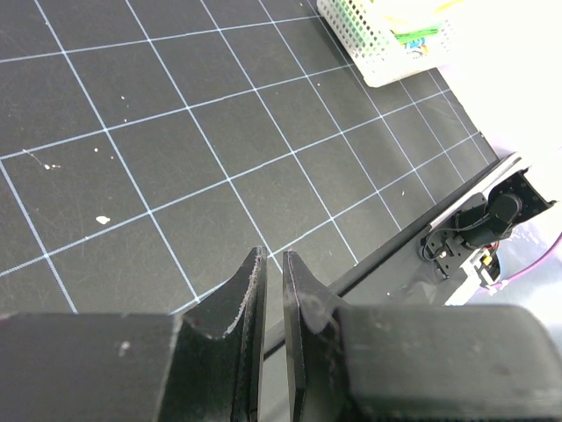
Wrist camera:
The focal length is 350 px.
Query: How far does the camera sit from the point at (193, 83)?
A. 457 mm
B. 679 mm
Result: A.
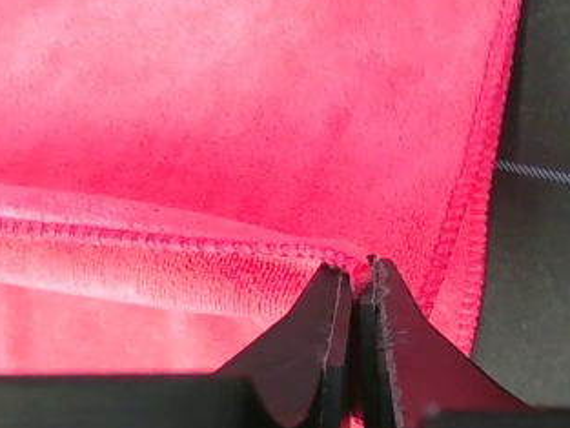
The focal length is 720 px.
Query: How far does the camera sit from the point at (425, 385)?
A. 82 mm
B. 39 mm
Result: A.
